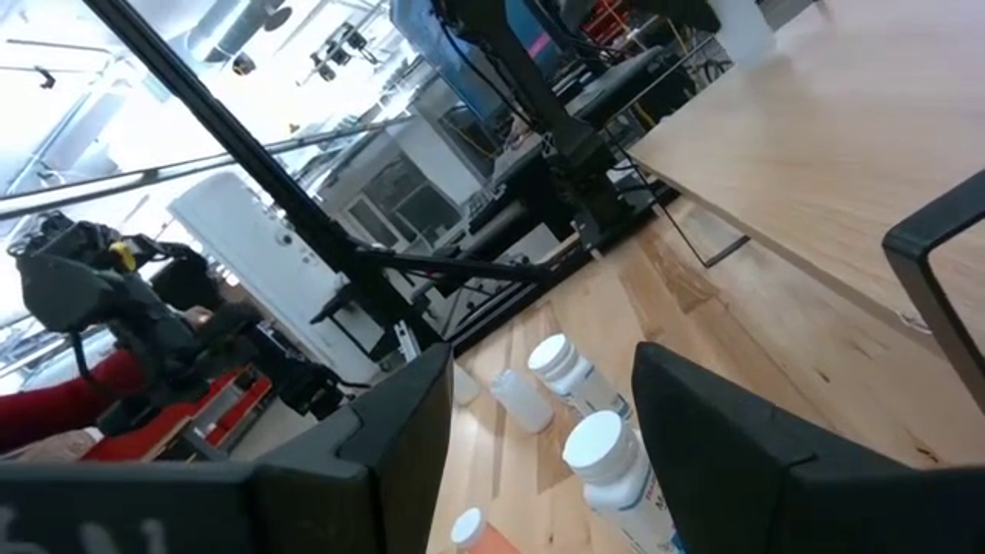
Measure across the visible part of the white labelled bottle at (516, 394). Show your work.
True size ≈ 6.8 cm
Endpoints: (498, 377), (547, 425)
Size in pixels = √((547 - 498)² + (425 - 377)²) = 69 px
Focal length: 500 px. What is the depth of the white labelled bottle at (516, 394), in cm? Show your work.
Distance from the camera = focal length · true size / size in pixels = 500 · 6.8 / 69 = 49.3 cm
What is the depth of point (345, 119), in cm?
399.9
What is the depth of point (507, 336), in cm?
75.0
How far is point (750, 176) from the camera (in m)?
0.241
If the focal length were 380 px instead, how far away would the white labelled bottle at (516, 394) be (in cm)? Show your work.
Distance from the camera = focal length · true size / size in pixels = 380 · 6.8 / 69 = 37.4 cm
